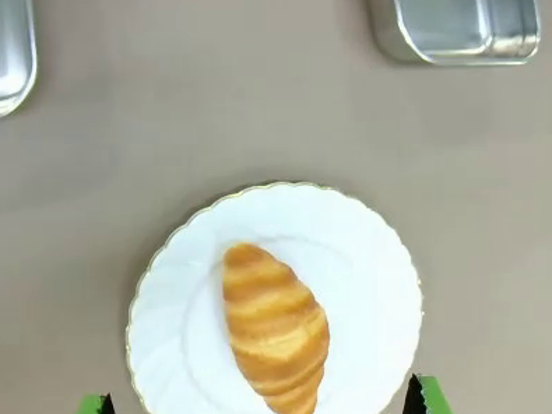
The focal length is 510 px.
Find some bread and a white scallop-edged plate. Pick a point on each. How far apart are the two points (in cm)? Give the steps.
Bread: at (278, 326), depth ~ 32.5 cm
White scallop-edged plate: at (340, 248), depth ~ 35.3 cm
Offset in the image plane ~ 7.0 cm
Depth offset = 35.3 - 32.5 = 2.8 cm
Straight-line distance = sqrt(offset in the image plane**2 + depth offset**2) = sqrt(7.0**2 + 2.8**2) = 7.5 cm
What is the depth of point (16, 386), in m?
0.348
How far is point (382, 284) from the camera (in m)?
0.366
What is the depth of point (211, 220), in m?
0.329
